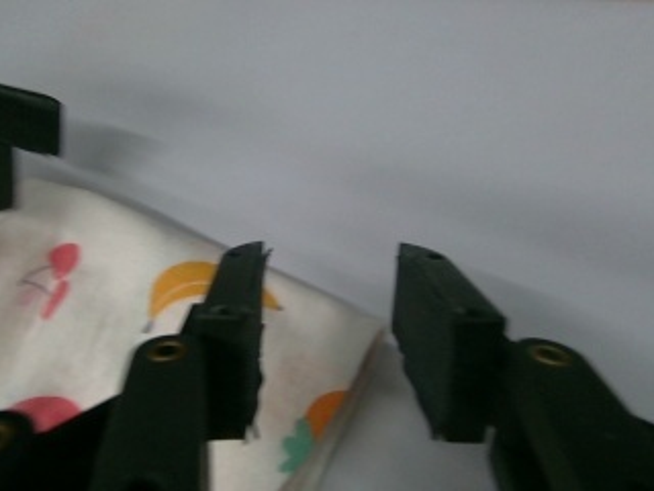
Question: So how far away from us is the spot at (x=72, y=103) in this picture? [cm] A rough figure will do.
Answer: 25 centimeters

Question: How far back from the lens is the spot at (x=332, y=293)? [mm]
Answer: 147 millimeters

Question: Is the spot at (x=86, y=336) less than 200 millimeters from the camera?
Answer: yep

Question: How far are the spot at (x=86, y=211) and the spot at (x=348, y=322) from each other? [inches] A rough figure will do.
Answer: 4 inches

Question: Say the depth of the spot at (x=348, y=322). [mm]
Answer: 129 millimeters

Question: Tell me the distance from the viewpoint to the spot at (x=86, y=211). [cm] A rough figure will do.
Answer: 16 centimeters

